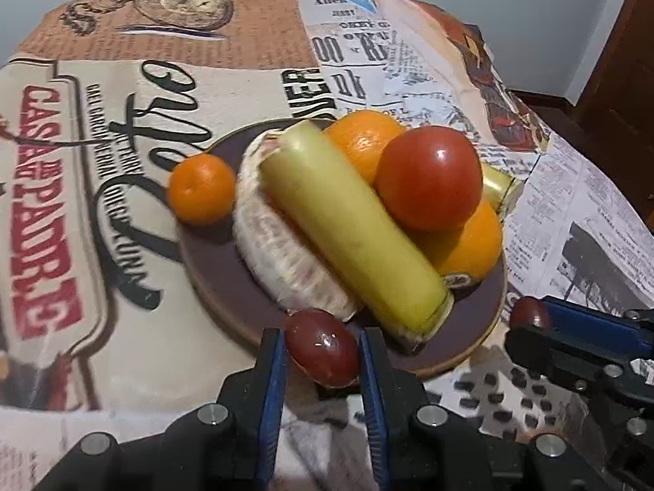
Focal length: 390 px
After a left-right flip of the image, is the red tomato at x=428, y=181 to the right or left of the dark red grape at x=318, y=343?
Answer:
left
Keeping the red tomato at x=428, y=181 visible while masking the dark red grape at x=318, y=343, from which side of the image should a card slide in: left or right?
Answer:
left
